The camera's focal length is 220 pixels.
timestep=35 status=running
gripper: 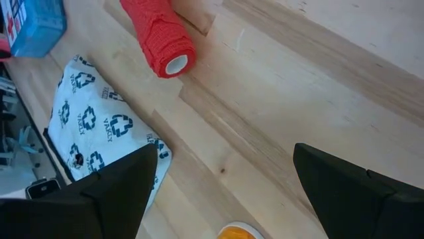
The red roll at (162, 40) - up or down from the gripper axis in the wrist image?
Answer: up
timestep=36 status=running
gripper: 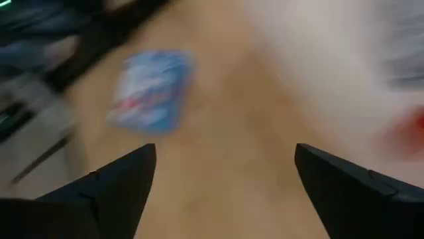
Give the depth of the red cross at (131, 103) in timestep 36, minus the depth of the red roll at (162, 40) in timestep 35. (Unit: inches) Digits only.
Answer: 11.1
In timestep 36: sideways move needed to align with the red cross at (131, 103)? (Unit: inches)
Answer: 6.8 left
